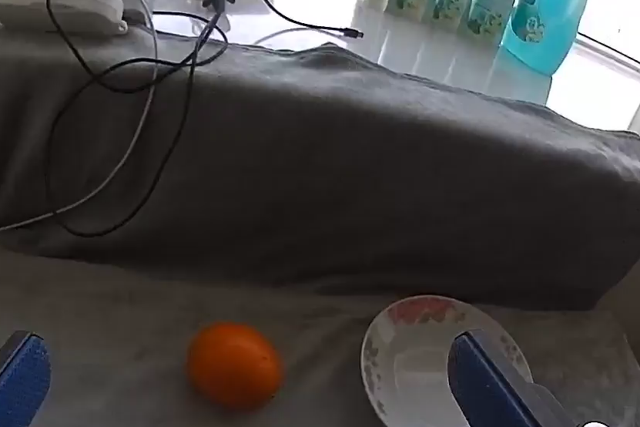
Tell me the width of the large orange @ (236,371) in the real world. My estimate is 7.8 cm.
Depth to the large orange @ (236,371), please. About 34.7 cm.
